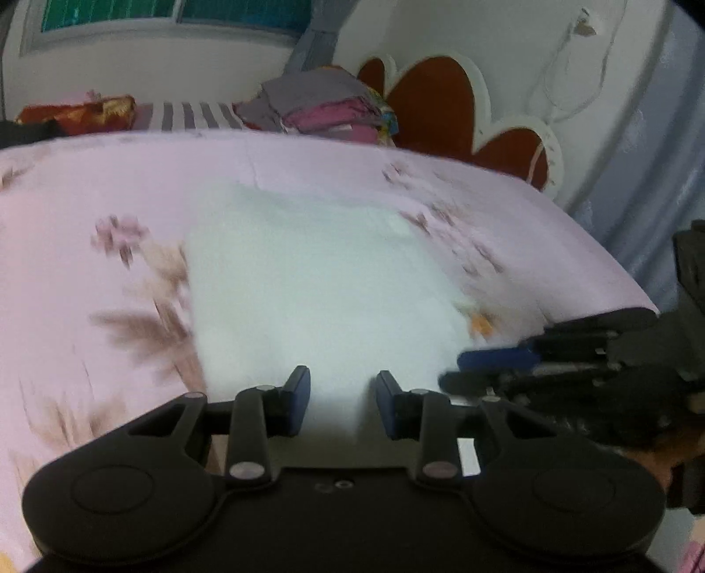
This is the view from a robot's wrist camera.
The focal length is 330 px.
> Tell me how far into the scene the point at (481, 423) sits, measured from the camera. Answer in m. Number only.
0.085
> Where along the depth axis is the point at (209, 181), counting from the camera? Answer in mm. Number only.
295
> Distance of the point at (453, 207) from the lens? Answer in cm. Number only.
46.2
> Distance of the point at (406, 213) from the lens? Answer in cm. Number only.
39.5
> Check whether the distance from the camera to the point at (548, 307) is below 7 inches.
no
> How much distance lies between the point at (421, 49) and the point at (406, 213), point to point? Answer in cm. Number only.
148.0
